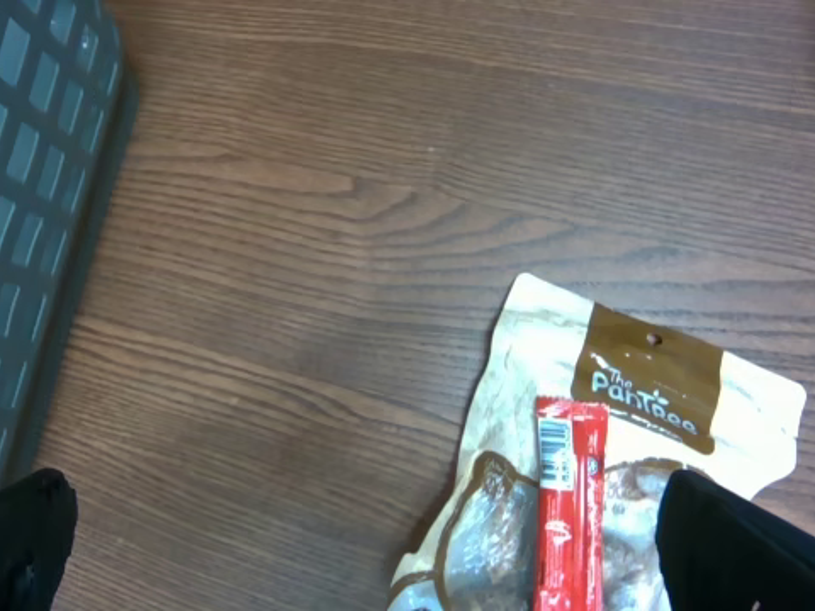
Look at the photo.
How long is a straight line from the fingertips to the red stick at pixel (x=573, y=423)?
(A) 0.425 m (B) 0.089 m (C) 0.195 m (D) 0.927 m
C
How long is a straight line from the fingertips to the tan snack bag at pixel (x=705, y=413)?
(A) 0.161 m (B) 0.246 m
B
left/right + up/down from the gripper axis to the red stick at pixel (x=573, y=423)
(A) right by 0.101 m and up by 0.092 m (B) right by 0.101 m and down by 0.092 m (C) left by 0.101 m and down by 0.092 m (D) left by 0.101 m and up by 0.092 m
B
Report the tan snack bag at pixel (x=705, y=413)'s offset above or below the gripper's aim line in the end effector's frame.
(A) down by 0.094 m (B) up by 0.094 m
A
